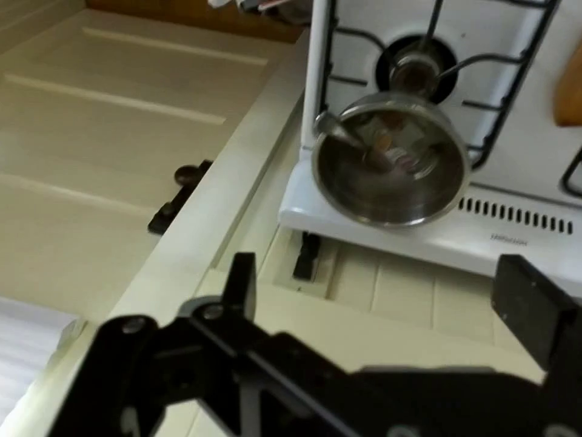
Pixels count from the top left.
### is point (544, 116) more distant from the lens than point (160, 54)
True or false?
False

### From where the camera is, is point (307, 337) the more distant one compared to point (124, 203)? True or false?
False

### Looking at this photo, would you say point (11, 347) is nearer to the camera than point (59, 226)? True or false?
True

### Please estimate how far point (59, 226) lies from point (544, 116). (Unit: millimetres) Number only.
838

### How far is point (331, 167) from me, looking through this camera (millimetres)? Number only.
558

